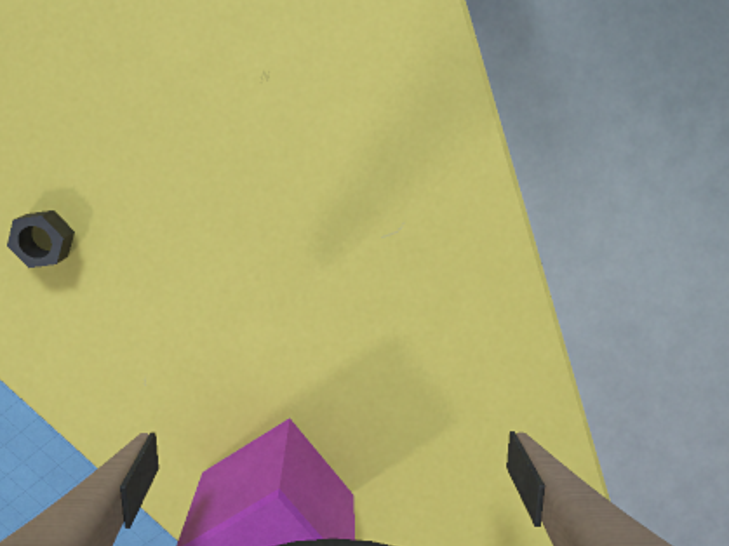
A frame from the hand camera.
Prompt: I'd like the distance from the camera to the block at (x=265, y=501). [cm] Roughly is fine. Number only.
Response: 17

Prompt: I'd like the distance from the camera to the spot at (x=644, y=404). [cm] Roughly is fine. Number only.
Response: 124

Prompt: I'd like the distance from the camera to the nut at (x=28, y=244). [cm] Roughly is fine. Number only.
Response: 18

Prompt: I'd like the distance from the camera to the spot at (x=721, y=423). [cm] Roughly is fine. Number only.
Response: 126

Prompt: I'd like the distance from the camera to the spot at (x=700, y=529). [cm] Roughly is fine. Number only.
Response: 135

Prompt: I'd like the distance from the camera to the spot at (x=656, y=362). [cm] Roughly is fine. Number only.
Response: 121

